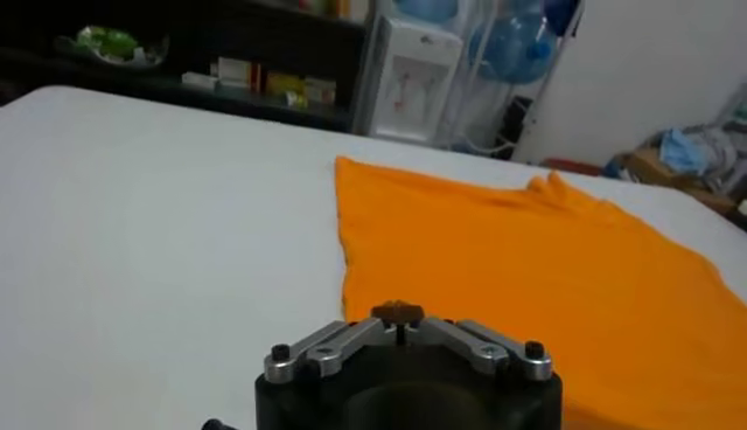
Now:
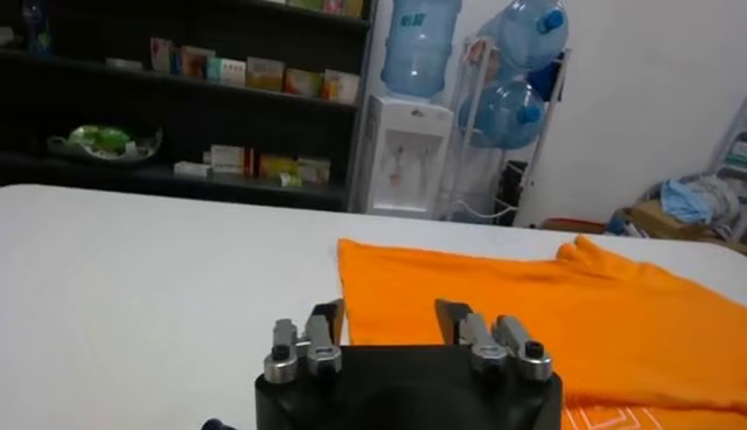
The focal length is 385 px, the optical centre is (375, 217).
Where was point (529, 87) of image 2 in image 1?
[544, 19]
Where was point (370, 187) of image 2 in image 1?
[374, 112]
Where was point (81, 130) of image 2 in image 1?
[88, 31]
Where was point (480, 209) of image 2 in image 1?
[480, 143]
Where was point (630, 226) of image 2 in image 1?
[624, 171]
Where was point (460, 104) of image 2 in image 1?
[472, 33]
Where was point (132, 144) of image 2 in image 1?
[140, 50]
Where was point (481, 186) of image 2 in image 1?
[484, 120]
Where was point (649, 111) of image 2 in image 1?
[667, 55]
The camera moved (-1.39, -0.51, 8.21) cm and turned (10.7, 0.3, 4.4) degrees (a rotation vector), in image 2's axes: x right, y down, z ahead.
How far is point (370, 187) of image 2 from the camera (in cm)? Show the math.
Same point in image 1: (374, 112)
Lens distortion: small
With the camera's turn undone = (374, 112) rotated by (-10.7, -0.3, -4.4) degrees = (367, 187)
Shift in x = 367 - 370 = -3 px, too small to triangulate
Estimated depth ≈ 157.2 cm
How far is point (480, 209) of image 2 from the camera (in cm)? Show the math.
Same point in image 1: (480, 143)
Lens distortion: small
With the camera's turn undone = (480, 143) rotated by (-10.7, -0.3, -4.4) degrees = (473, 208)
Shift in x = 473 - 480 = -7 px, too small to triangulate
Estimated depth ≈ 211.3 cm
